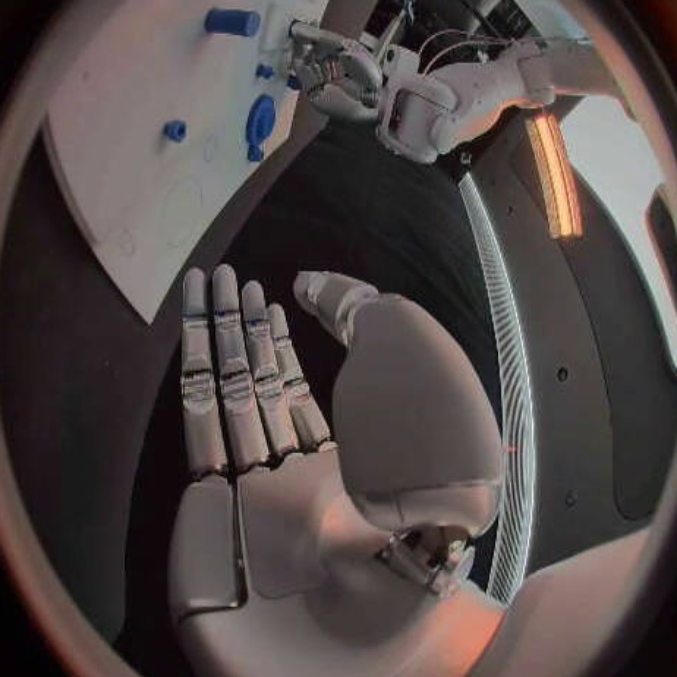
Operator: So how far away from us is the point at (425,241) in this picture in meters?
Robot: 1.37 m
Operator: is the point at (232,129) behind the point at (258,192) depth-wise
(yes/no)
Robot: no
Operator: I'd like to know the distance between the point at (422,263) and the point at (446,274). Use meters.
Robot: 0.27 m
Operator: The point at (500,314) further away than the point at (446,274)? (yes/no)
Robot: yes
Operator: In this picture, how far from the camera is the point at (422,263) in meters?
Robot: 1.26 m
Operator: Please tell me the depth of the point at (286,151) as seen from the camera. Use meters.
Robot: 0.39 m
